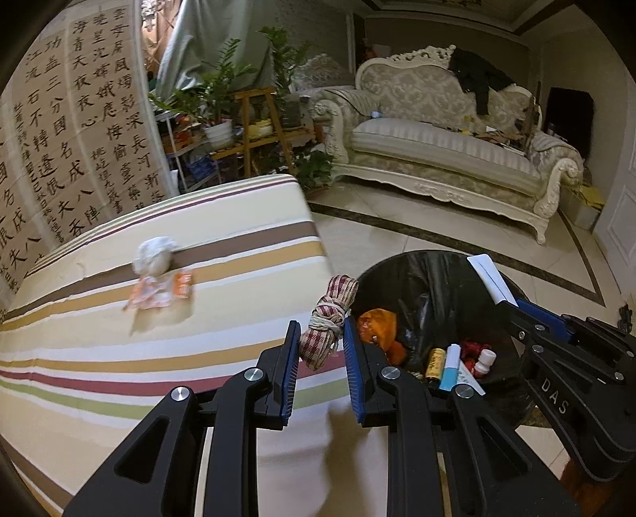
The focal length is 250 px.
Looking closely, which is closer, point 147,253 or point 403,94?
point 147,253

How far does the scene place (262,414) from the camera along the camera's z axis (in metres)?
0.065

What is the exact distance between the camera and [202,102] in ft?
3.132

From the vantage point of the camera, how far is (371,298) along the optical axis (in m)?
0.311

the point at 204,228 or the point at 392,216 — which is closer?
the point at 204,228

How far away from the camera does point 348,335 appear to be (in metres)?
0.106

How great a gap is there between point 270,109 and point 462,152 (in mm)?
1051

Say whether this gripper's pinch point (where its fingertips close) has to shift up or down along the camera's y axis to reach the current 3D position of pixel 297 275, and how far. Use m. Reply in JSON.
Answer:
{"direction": "up", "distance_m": 0.027}

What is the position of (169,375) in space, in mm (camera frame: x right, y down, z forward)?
(-112, 80, 141)

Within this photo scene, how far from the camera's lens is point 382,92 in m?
1.567

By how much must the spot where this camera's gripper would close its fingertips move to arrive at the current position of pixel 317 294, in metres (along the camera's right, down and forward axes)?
(-0.003, -0.013, 0.060)

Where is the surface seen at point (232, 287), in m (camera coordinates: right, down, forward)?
(-0.077, 0.018, 0.202)

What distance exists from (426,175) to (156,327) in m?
1.515

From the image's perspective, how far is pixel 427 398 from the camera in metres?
0.067

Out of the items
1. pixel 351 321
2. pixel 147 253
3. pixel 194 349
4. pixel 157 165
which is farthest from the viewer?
pixel 157 165

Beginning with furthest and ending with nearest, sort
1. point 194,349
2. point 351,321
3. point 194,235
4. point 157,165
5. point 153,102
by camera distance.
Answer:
point 157,165
point 153,102
point 194,235
point 194,349
point 351,321

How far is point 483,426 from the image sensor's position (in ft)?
0.165

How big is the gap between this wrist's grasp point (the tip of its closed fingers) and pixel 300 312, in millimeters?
51

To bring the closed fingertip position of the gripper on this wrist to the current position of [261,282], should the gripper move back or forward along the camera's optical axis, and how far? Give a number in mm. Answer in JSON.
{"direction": "forward", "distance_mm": 74}

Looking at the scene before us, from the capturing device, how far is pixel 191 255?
239 mm

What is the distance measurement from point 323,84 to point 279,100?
2151 millimetres

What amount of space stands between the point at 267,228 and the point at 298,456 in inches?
8.76

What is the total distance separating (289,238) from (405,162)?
135.8 cm

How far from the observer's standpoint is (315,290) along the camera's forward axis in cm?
19.3

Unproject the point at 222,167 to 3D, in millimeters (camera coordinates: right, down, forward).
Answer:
(-626, -630, 1367)

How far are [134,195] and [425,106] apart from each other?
1972 mm

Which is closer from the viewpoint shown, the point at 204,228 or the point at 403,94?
the point at 204,228
